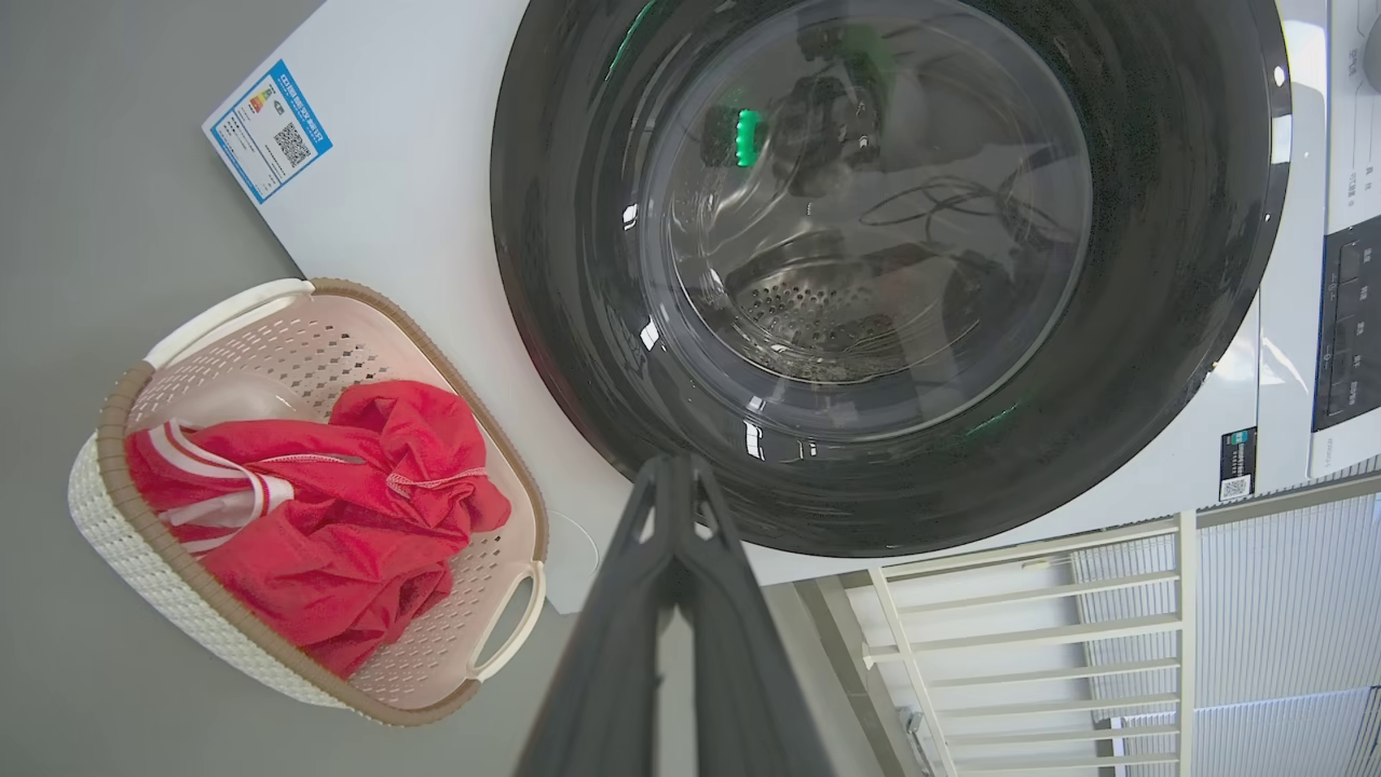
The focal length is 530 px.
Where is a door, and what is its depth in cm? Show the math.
Pixel: (1186, 323)
Endpoints: (503, 279), (1259, 279)
Size in the image = 1259 - 503 = 756 px
Actual size ≈ 44.4 cm
Depth = focal length * actual size / size in the image = 530 * 44.4 / 756 = 31.1 cm
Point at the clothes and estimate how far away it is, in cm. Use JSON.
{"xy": [325, 519], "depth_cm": 32.1}
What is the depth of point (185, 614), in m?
0.264
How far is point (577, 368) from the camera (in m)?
0.394
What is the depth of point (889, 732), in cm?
136.9
